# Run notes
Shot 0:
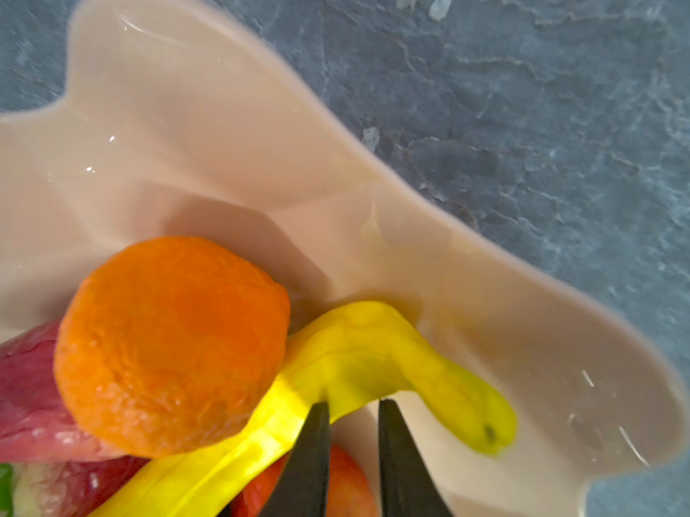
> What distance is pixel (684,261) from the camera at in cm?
approx. 10.4 cm
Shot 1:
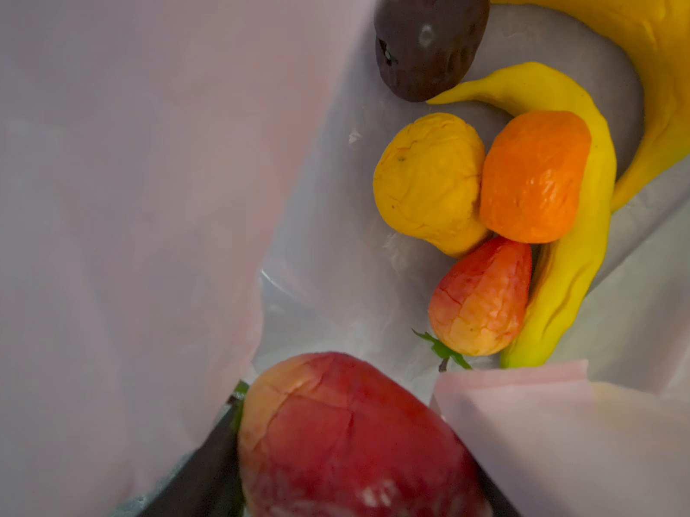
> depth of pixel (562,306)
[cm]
approx. 16.4 cm
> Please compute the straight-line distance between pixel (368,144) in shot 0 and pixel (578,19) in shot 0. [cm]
approx. 7.2 cm
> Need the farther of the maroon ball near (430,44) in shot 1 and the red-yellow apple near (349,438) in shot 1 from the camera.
the maroon ball
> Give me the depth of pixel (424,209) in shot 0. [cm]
approx. 11.2 cm
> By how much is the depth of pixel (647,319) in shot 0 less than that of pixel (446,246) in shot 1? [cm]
5.6 cm
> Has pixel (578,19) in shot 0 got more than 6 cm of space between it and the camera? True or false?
true
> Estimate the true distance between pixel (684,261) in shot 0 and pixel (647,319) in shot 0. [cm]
approx. 2.3 cm
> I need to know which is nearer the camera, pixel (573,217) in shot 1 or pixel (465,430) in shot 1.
pixel (465,430) in shot 1
